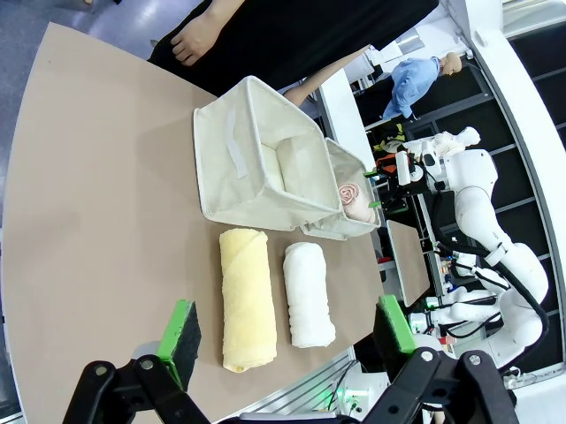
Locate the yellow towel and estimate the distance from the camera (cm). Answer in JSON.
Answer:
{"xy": [242, 296], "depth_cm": 45.4}

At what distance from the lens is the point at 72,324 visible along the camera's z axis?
0.923 feet

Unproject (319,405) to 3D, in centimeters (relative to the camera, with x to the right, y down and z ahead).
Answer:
(11.7, 58.2, 87.2)

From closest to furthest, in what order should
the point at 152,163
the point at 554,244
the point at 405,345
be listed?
1. the point at 405,345
2. the point at 152,163
3. the point at 554,244

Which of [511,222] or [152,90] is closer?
[152,90]

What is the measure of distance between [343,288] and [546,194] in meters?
3.553

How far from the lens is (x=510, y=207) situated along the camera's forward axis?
331.4 centimetres

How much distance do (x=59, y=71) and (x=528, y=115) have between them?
14.495ft

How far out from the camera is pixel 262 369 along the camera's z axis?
0.507m

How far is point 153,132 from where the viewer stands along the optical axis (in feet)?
1.539

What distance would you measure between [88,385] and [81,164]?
352 millimetres

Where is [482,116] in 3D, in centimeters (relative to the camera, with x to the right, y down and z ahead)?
(265.7, -133.5, 353.2)

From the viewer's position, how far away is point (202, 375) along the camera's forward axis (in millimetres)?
404

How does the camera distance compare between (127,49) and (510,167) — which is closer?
(127,49)

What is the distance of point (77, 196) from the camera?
333mm

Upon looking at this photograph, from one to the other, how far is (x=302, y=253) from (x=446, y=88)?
4327mm

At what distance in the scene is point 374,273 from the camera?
115.7cm

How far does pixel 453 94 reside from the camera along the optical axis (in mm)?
3762
